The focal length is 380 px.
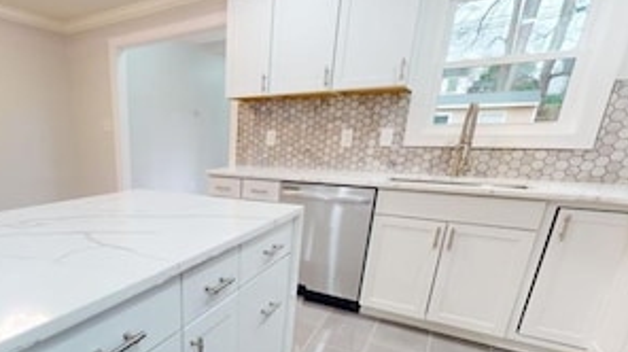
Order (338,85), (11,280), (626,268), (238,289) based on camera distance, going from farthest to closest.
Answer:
(338,85)
(626,268)
(238,289)
(11,280)

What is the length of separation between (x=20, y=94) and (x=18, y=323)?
382cm

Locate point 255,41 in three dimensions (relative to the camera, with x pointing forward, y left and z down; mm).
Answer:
(2857, 493, -882)

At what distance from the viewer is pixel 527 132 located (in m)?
2.81

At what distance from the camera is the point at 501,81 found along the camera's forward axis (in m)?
2.90

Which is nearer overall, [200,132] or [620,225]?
[620,225]

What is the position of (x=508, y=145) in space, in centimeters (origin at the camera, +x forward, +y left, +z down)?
(279, -98, -11)

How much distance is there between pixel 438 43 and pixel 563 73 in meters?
0.65

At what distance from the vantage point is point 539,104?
112 inches

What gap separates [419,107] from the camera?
9.54 ft

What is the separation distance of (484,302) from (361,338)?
647 millimetres

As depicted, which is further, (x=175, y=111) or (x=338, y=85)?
(x=175, y=111)

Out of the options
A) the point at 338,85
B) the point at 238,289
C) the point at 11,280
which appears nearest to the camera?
the point at 11,280

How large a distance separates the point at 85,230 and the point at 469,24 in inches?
103

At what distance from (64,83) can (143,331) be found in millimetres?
4033

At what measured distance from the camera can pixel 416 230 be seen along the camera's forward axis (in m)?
2.43

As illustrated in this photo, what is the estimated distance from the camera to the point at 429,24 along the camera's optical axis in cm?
289

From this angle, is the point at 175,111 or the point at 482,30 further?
the point at 175,111

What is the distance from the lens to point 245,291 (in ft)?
3.91

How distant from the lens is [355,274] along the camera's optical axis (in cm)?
253

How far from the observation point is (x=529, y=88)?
9.40 ft

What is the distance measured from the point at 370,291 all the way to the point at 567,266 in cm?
89

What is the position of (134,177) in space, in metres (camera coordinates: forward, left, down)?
(4.34, 2.24, 0.00)
